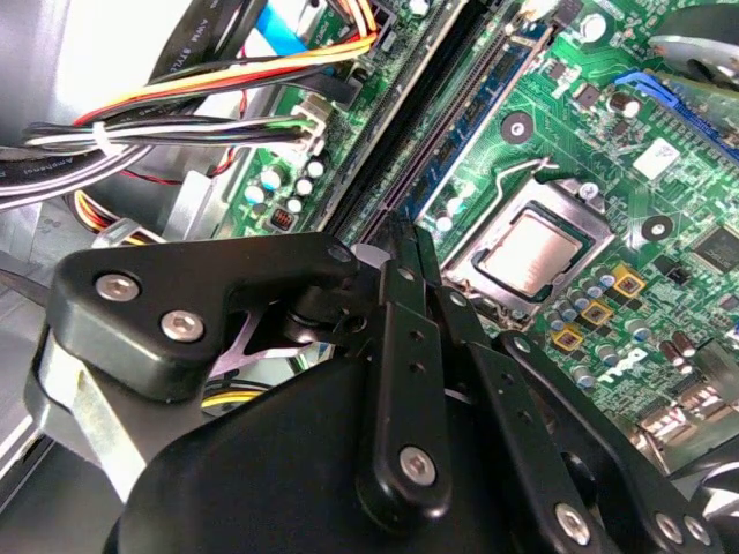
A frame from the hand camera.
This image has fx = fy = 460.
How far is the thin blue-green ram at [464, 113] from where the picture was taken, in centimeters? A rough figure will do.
Close to 17 centimeters.
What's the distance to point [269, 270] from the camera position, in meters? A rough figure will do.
It's 0.10 meters away.
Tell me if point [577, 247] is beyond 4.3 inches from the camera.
yes
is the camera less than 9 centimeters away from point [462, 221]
no
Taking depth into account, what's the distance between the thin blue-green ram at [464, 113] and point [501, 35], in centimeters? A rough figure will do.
About 3 centimeters apart.
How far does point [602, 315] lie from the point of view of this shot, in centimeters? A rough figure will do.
Maybe 20 centimeters.
